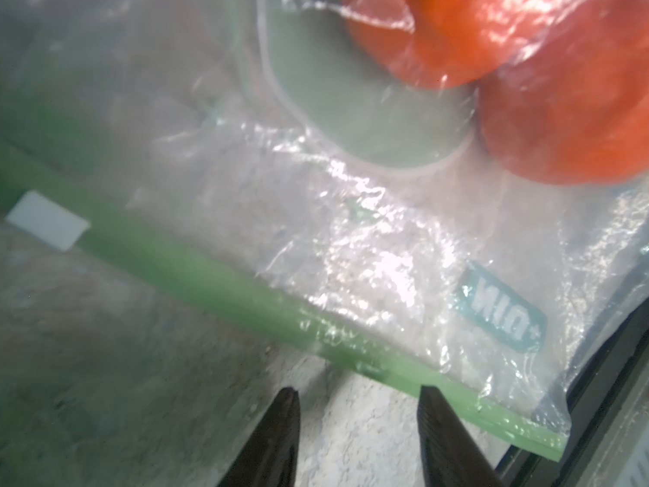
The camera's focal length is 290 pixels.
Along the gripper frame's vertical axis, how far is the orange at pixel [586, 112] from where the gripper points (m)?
0.078 m up
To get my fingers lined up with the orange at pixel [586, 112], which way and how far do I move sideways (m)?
0.070 m right
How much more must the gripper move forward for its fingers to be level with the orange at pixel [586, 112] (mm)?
33 mm
